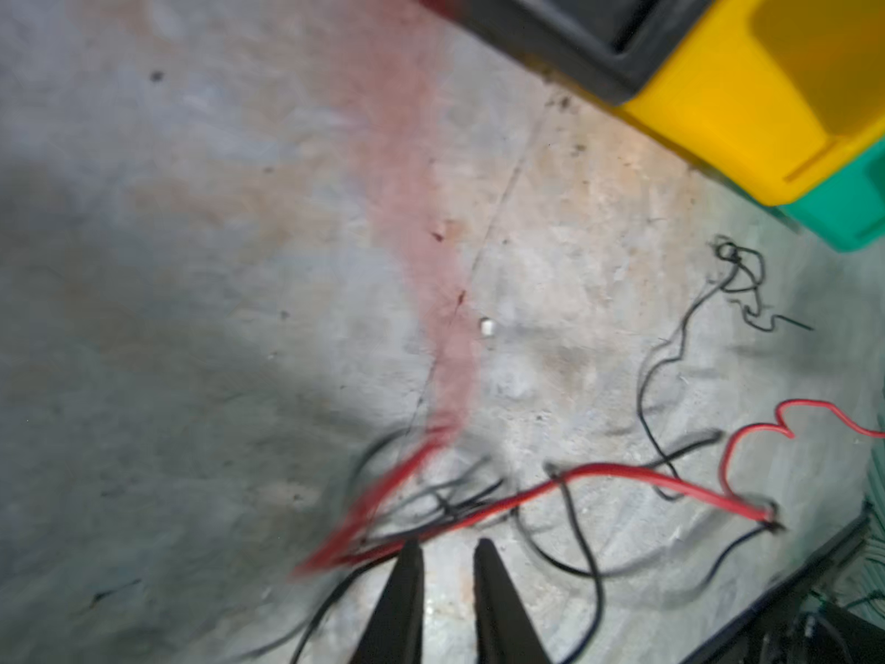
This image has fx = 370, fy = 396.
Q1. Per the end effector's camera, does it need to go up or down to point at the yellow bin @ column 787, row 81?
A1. up

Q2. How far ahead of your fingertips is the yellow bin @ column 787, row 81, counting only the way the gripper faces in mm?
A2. approx. 82 mm

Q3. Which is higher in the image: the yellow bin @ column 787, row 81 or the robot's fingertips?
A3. the yellow bin @ column 787, row 81

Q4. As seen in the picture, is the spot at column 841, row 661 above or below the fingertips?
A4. below

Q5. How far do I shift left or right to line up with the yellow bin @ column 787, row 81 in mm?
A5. 114 mm to the right

